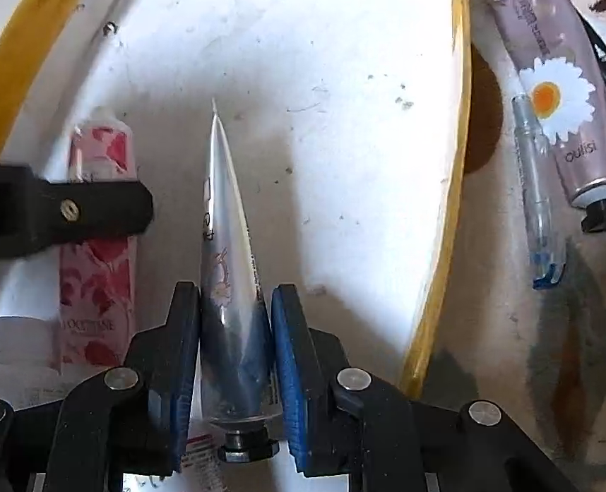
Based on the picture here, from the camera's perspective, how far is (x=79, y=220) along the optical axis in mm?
113

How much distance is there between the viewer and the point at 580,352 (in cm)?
12.0

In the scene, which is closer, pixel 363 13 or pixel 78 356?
pixel 78 356

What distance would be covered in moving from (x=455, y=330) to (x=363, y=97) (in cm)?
9.0

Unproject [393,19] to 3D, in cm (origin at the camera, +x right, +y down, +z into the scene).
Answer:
(4.1, -9.3, 16.3)

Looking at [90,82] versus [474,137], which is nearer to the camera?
[474,137]

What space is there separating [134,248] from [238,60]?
0.299 feet

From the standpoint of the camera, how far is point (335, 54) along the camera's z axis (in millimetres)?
164

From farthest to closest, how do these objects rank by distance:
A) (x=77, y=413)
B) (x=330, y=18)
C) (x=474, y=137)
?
(x=330, y=18) > (x=474, y=137) > (x=77, y=413)

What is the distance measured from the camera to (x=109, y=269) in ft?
0.440

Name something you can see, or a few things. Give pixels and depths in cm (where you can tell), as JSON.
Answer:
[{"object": "silver tube", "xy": [228, 242], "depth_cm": 12.2}, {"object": "mauve daisy tube", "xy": [556, 87], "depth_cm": 13.2}, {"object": "clear pen", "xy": [539, 200]}]

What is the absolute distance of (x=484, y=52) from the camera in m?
0.154

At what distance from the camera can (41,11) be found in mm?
157

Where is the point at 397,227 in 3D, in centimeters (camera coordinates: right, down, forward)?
(3.1, -0.6, 14.1)

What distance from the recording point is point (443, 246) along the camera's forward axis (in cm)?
10.3

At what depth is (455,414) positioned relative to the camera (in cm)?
7.9

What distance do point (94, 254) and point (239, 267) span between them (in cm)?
5.2

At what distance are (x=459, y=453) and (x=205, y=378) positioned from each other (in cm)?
6.9
